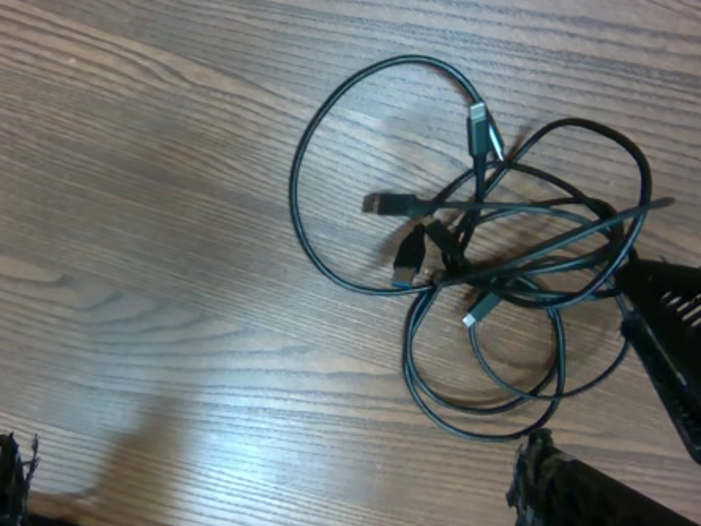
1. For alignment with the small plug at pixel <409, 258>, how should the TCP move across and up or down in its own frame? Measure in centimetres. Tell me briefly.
Shift 8.6 cm right and 5.9 cm down.
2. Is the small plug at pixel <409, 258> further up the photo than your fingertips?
Yes.
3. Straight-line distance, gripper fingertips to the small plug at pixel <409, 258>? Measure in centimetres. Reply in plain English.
Straight-line range from the fingertips to the small plug at pixel <409, 258>: 25.8 cm.
